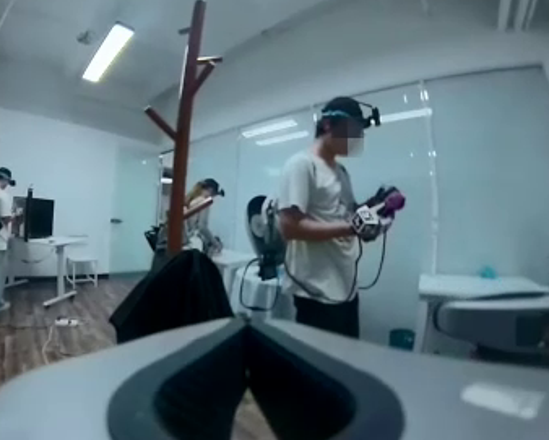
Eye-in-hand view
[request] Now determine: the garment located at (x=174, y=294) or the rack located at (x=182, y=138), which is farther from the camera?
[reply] The rack.
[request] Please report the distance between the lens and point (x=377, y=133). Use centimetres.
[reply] About 227.1 centimetres.
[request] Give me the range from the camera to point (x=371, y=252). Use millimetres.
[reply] About 2257 millimetres.
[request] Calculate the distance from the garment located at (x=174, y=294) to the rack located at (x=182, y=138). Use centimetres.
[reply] About 33.9 centimetres.
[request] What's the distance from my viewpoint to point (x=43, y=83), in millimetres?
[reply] About 2531 millimetres.
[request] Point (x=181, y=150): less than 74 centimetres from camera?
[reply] Yep.
